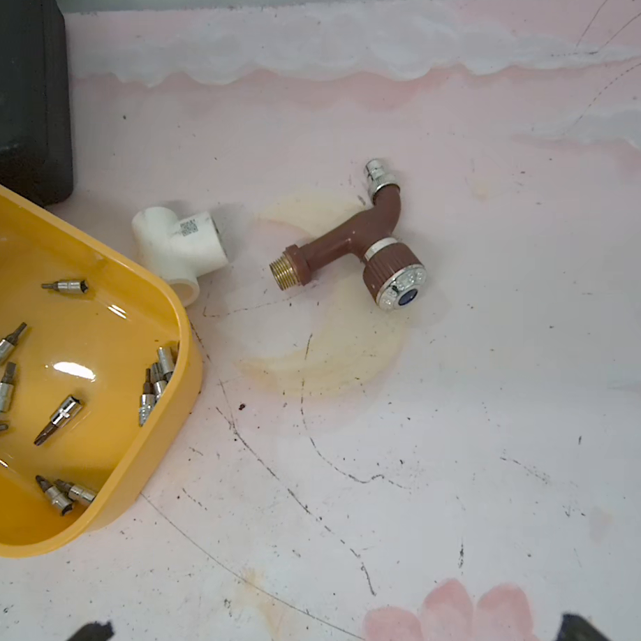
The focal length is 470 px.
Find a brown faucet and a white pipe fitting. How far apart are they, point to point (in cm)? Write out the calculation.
Brown faucet: at (363, 236), depth ≈ 32.3 cm
White pipe fitting: at (181, 253), depth ≈ 31.7 cm
Gap across the image ≈ 12.4 cm
Depth gap = 32.3 − 31.7 = 0.6 cm
Total distance = √(gap across the image² + depth gap²) = √(12.4² + 0.6²) = 12.4 cm
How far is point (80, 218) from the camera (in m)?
0.369
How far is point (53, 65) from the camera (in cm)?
36.5
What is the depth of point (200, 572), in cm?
29.6
